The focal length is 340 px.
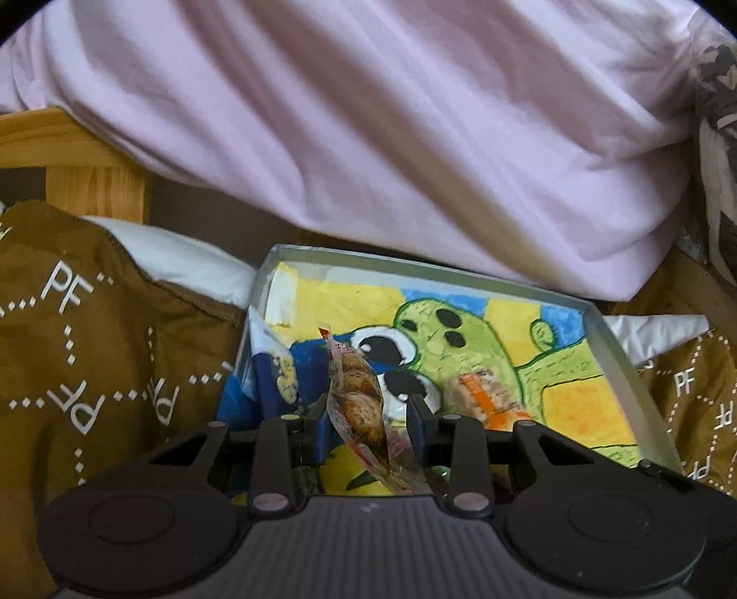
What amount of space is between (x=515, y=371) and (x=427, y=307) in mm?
96

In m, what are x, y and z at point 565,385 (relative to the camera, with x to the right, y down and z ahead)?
(0.179, 0.061, 0.275)

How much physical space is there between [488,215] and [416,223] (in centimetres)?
6.2

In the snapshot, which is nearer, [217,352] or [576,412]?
[217,352]

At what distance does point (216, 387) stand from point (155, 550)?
16.9 cm

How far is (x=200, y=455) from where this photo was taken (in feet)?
0.24

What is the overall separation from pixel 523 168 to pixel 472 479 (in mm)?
296

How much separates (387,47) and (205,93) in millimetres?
132

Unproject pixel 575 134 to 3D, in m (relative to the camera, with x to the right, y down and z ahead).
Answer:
(0.220, -0.200, 0.280)

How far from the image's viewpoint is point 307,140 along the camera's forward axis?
21.8 centimetres

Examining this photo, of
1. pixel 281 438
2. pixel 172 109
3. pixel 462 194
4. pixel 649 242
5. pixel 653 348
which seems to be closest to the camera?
pixel 281 438

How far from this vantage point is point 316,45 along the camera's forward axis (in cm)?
16.6

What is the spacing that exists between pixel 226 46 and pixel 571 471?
0.29 meters

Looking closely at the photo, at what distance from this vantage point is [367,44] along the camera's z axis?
17.0 cm

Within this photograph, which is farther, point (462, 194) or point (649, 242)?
point (649, 242)

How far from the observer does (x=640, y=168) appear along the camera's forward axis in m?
0.32

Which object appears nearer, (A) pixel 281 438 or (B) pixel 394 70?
(A) pixel 281 438

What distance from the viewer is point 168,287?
0.21m

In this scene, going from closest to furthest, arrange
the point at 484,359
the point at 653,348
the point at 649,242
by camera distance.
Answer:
the point at 484,359
the point at 653,348
the point at 649,242

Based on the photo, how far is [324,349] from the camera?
24.4cm

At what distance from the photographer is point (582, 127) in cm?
27.1

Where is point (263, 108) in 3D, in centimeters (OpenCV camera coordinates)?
(-7.7, -15.1, 20.1)

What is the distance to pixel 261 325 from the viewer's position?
21.1cm
